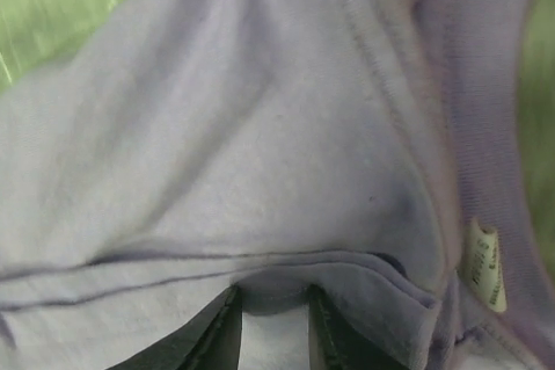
**Question:** distance left right from fingers to the small white label? (in metres) Format: JSON Positive means right.
**Answer:** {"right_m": 0.061}

